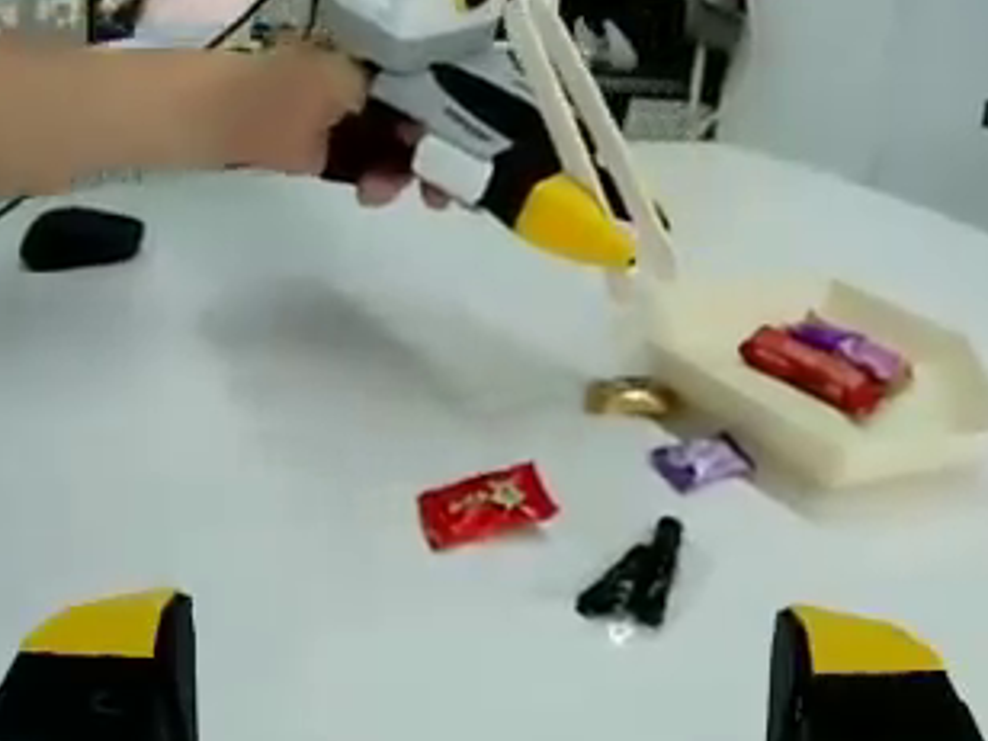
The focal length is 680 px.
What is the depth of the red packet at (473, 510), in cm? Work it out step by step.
True span ≈ 4.5 cm
Opposite edges: (422, 524), (546, 491)
Span in pixels = √((546 - 422)² + (524 - 491)²) = 128 px
Distance from the camera = focal length × true span / span in pixels = 680 × 4.5 / 128 = 23.9 cm
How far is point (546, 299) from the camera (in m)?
0.429
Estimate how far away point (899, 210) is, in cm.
82.6
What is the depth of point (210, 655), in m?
0.170
